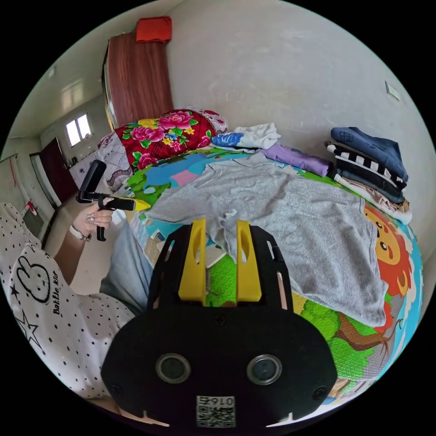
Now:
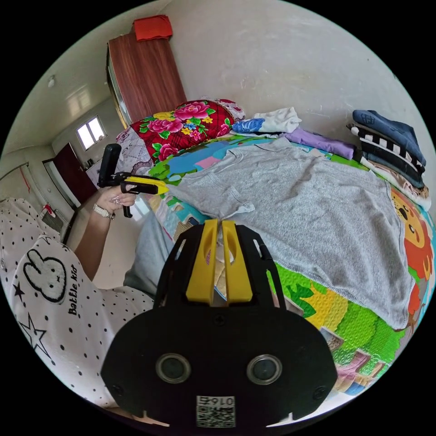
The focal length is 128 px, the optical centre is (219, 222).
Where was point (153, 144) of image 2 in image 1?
[134, 153]
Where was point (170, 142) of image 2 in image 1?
[150, 151]
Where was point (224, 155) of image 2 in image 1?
[203, 169]
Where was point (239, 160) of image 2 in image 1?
[218, 176]
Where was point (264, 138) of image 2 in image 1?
[241, 152]
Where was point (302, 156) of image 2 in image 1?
[278, 172]
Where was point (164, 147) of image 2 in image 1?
[144, 157]
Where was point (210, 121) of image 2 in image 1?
[192, 132]
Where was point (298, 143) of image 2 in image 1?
[273, 160]
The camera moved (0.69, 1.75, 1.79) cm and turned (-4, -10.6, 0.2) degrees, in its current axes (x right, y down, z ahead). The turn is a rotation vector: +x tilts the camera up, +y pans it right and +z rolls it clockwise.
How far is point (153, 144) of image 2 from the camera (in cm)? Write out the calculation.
Match in image 1: (134, 153)
Lens distortion: too large to triangulate
Estimated depth ≈ 68.7 cm
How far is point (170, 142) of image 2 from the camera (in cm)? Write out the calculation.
Match in image 1: (150, 151)
Lens distortion: too large to triangulate
Estimated depth ≈ 72.6 cm
